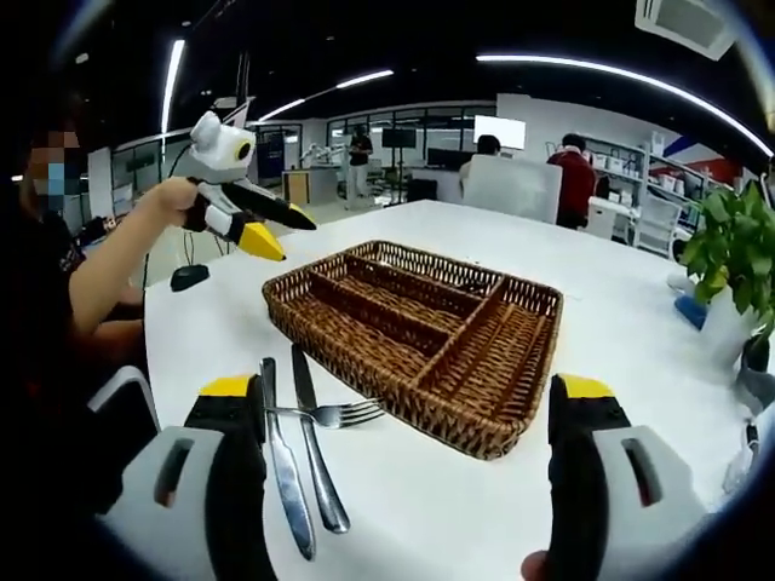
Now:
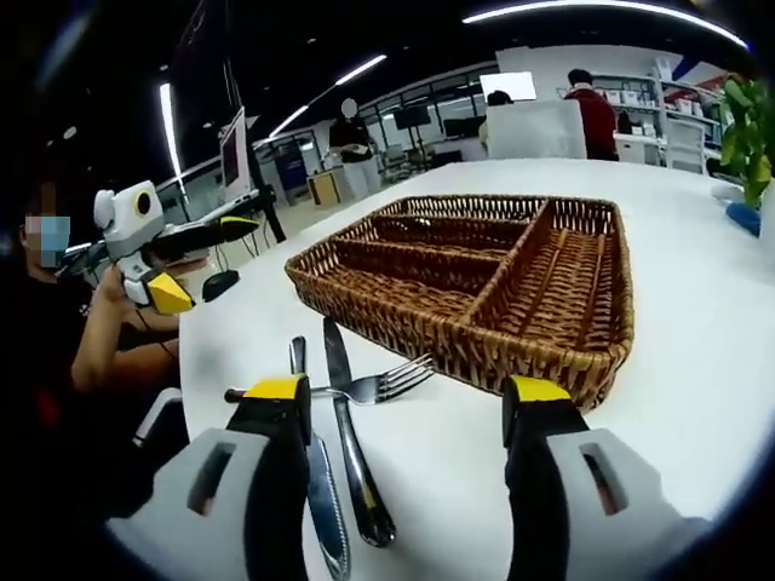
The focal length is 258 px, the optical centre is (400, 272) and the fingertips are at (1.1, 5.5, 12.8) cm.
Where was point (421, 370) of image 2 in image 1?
[375, 408]
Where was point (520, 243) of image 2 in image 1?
[469, 321]
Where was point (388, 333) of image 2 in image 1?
[350, 374]
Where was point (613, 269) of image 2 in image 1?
[542, 350]
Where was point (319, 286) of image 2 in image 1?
[294, 319]
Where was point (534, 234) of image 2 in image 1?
[484, 310]
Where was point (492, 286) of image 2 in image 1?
[439, 356]
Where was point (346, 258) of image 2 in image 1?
[317, 289]
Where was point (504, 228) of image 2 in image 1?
[460, 298]
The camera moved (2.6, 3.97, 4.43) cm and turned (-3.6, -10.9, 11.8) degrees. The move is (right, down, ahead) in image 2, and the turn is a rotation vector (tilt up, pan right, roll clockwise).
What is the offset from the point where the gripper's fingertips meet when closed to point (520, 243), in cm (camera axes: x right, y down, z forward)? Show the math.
Same point in image 1: (469, 321)
Lens distortion: too large to triangulate
Depth ≈ 20.7 cm
Right of the camera ≈ 10.5 cm
Down from the camera ≈ -2.5 cm
From the fingertips = (right, down, depth) − fingertips = (10.5, -2.5, 20.7) − (1.1, 5.5, 12.8) = (9.4, -8.0, 7.9) cm
Between the fingers? no
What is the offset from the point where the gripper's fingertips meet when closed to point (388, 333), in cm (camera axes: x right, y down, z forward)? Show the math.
Same point in image 1: (350, 374)
Lens distortion: small
Corrected for the turn = (350, 374) rotated by (3.6, 10.9, -11.8) degrees = (419, 358)
Parallax in x = 419 − 388 = 31 px
Pixels from centre = 419 − 400 = 19 px
Depth = (focal length × move right − pixels from centre × move ahead) ÷ parallax = (258 × 2.6 − 19 × 4.43) ÷ 31 = (670.8 − 84.17) ÷ 31 = 586.63 ÷ 31 = 18.9 cm
Right of the camera = (x − centre x) × depth ÷ focal length = (388 − 400) × 18.9 ÷ 258 = -0.9 cm
Down from the camera = (y − centre y) × depth ÷ focal length = (333 − 272) × 18.9 ÷ 258 = 4.5 cm
From the fingertips = (right, down, depth) − fingertips = (-0.9, 4.5, 18.9) − (1.1, 5.5, 12.8) = (-2.0, -1.0, 6.1) cm
Between the fingers? no
